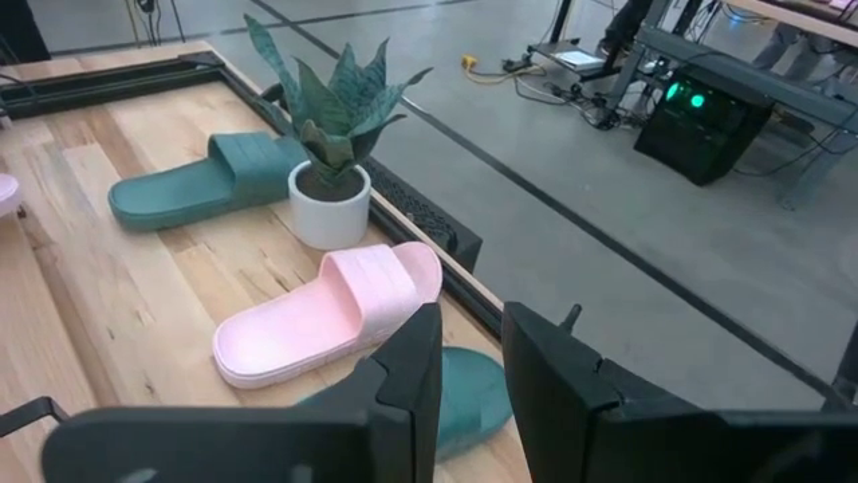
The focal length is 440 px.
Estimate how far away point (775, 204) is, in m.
2.344
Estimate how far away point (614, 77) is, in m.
3.111
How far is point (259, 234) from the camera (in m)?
0.537
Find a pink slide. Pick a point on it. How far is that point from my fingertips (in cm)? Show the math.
Where the fingertips would meet: at (472, 317), depth ≈ 10.9 cm
Pink slide: at (341, 314), depth ≈ 43.8 cm
Forward = object depth - fingertip depth = 43.8 - 10.9 = 32.9 cm
Right of the fingertips ≈ -10.0 cm
Down from the fingertips ≈ 5.3 cm
Distance = √(forward² + right² + down²) = √(32.9² + (-10.0)² + 5.3²) = 34.8 cm
